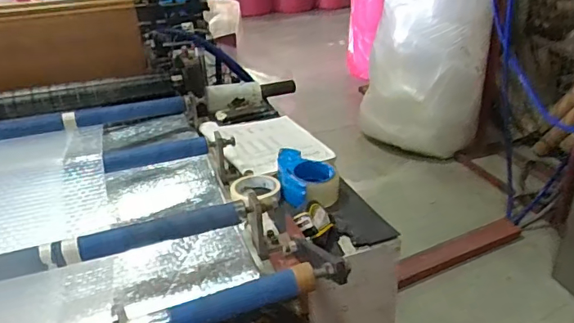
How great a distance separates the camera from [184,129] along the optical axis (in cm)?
120.4

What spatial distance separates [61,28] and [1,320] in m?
0.85

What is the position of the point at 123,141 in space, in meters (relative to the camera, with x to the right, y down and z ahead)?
(-0.404, -0.049, 1.230)

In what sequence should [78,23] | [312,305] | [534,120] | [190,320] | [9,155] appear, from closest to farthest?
[190,320] → [312,305] → [9,155] → [78,23] → [534,120]

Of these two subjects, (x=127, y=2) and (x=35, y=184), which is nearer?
(x=35, y=184)

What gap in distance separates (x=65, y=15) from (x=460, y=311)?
143.3cm

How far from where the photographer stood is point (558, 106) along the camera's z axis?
7.934 feet

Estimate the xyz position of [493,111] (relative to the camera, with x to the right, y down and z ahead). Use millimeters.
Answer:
(970, -233, 2259)

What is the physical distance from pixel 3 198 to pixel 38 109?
0.45m

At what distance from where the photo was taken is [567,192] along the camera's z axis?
1801 millimetres

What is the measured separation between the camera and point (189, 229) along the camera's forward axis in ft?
2.35

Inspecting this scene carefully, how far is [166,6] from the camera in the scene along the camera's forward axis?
1.35m

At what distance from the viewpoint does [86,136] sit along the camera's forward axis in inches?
41.82

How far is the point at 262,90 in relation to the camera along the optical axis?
4.606 ft

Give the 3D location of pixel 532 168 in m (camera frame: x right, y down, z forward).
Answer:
(1.200, 0.036, 2.329)

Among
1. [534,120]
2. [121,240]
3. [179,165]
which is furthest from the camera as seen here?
[534,120]

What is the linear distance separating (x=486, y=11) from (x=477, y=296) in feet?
4.32

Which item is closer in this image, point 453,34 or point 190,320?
point 190,320

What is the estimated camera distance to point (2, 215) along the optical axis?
2.533 ft

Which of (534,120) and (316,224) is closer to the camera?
(316,224)

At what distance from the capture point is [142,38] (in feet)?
4.49

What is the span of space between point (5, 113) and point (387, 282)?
0.95 meters

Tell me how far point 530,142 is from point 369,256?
7.356 ft
